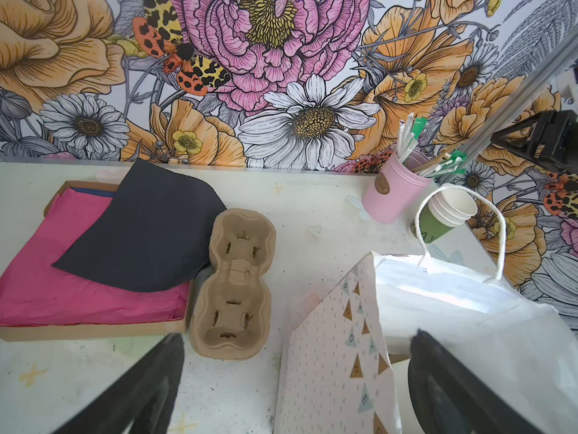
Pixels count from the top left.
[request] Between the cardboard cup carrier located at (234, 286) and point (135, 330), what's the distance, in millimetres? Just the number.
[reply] 132
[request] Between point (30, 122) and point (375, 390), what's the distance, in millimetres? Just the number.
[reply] 638
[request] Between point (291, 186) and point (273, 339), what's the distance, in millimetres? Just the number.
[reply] 334
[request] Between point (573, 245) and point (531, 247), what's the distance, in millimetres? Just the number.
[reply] 82
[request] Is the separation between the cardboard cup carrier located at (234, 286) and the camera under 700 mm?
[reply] Yes.
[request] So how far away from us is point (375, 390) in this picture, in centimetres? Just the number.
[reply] 15.7
